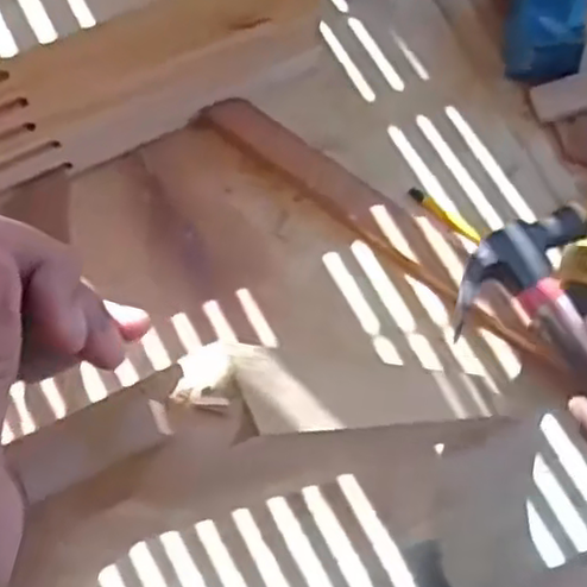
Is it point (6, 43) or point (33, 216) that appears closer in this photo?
point (6, 43)

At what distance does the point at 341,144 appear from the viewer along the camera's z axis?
2.298ft

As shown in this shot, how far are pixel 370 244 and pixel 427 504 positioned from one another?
0.209 m

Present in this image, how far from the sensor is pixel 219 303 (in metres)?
0.668

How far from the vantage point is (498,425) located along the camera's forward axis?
2.015 ft

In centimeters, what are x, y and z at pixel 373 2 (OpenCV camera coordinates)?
(7.1, -25.4, 73.6)

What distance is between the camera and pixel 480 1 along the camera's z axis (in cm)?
72.3

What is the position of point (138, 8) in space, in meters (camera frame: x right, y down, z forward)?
(-0.104, -0.191, 0.575)

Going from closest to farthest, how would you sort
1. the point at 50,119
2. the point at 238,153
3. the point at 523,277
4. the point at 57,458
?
the point at 57,458, the point at 523,277, the point at 50,119, the point at 238,153

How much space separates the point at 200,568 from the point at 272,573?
0.054m

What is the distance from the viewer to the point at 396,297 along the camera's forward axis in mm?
668

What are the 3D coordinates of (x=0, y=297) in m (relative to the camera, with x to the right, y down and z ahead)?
(-0.070, 0.001, 0.203)

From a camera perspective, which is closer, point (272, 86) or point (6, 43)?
point (6, 43)

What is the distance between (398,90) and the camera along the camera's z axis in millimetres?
714

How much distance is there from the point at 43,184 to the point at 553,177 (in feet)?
1.381

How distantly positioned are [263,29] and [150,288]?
0.219 meters

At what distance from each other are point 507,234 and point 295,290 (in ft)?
0.611

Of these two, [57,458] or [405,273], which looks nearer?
[57,458]

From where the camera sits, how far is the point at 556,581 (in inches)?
55.89

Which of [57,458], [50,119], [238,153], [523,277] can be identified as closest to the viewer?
[57,458]

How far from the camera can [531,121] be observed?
690 mm

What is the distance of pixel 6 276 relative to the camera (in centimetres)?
20.3

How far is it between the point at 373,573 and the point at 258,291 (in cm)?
23.7
